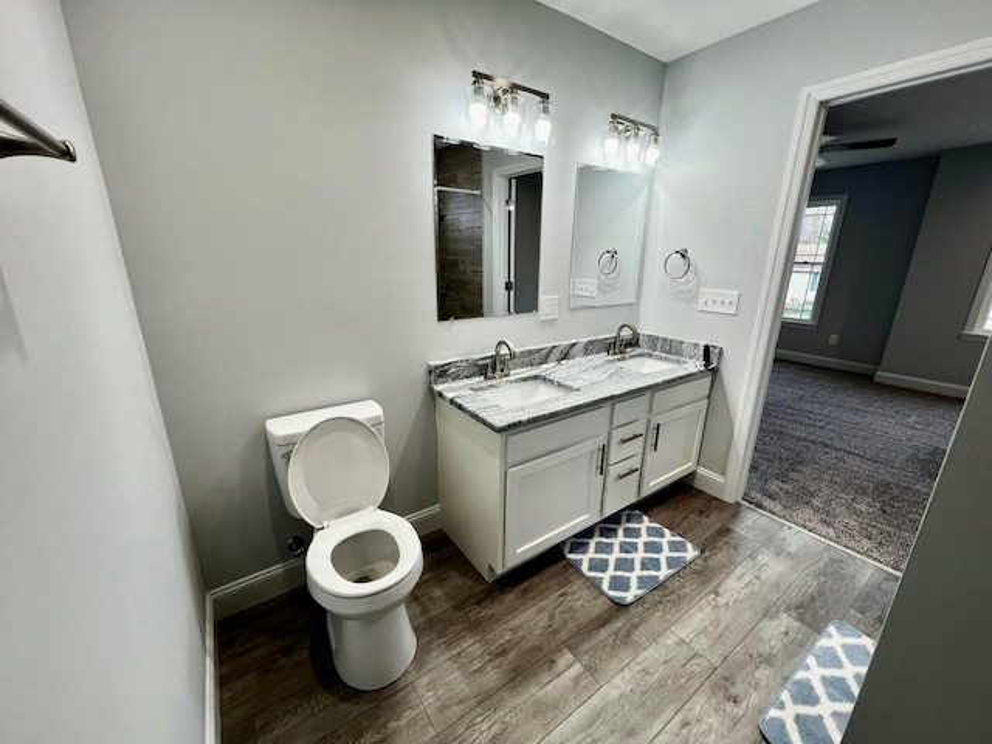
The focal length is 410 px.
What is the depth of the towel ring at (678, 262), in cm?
244.3
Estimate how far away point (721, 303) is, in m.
2.276
